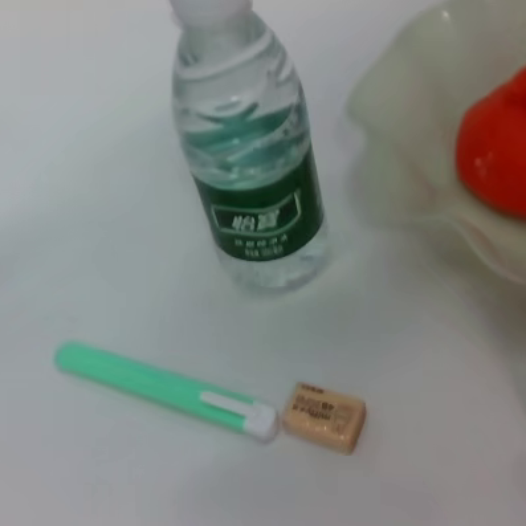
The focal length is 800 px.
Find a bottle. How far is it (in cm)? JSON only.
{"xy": [247, 191], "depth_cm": 36.3}
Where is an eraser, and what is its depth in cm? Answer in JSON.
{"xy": [322, 414], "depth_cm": 35.7}
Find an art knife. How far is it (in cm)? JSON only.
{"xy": [157, 391], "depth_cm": 39.2}
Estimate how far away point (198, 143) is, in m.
0.354
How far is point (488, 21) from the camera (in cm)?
44.8
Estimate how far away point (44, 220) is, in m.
0.507
